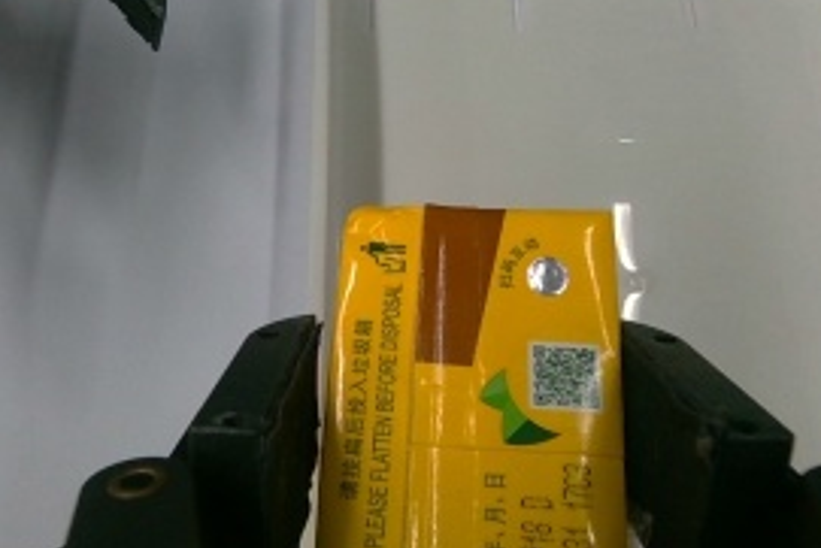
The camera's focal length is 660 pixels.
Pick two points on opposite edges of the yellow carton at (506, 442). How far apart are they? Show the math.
Real size ≈ 3.5 cm
Edges: (327, 436), (623, 446)
Size in pixels = √((623 - 327)² + (446 - 436)²) = 296 px
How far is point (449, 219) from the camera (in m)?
0.084
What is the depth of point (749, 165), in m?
0.228
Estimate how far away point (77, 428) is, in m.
0.198
